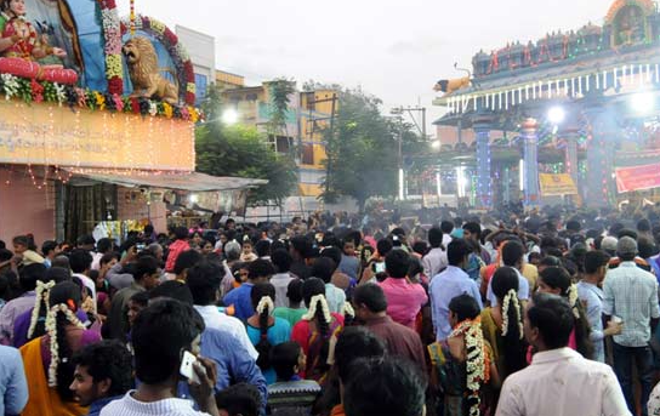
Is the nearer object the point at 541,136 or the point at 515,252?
the point at 515,252

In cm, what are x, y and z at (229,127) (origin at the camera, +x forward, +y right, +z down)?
(2955, -429, -341)

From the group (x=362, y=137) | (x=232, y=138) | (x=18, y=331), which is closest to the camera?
(x=18, y=331)

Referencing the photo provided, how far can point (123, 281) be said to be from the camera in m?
7.15

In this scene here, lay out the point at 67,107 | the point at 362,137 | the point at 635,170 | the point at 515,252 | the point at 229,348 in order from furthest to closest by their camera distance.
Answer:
1. the point at 362,137
2. the point at 635,170
3. the point at 67,107
4. the point at 515,252
5. the point at 229,348

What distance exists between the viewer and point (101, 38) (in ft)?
57.7

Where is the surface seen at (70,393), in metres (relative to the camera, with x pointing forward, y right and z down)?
(4.20, -1.61, 1.16)

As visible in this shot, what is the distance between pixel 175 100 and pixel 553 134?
18.4 m

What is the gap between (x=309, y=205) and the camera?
131 feet

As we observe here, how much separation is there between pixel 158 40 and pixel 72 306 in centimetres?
1636

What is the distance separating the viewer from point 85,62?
17646 mm

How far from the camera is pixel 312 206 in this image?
3992 centimetres

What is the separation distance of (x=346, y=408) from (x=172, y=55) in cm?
1922

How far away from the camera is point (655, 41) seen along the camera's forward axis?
26391 millimetres

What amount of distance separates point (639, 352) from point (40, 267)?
16.5ft

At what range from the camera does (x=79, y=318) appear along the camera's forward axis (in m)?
4.84

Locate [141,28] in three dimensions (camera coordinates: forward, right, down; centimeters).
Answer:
(1900, -516, -489)

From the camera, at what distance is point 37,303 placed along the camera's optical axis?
4.68m

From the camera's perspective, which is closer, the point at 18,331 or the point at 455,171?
the point at 18,331

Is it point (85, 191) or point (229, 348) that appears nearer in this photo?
point (229, 348)

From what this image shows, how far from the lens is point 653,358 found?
587cm

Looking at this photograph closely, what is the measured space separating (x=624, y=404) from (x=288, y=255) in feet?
13.9

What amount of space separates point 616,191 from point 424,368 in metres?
25.7
